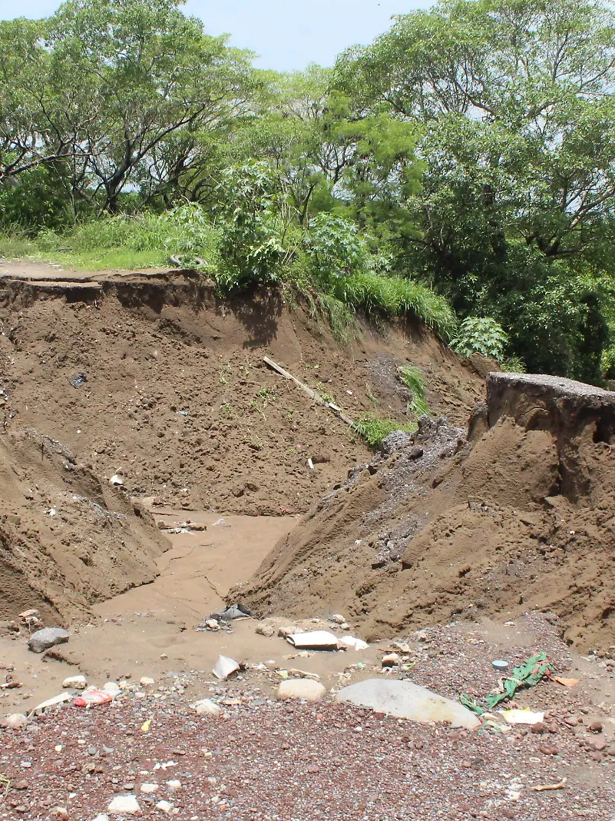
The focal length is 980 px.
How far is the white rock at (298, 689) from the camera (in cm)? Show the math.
Edge pixels: (278, 688), (326, 691)
Physical size ≈ 20.0 cm
Apparent size = √((326 − 278)² + (691 − 688)²) = 48 px
Depth = focal length × physical size ÷ apparent size = 980 × 20.0 ÷ 48 = 408.3 cm
